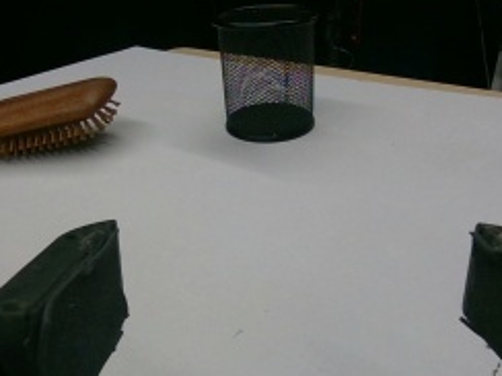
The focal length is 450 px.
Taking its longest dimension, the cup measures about 12.3 centimetres.
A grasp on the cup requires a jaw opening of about 7.4 centimetres.
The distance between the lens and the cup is 33.7 centimetres.
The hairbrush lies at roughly 37.6 centimetres from the camera.
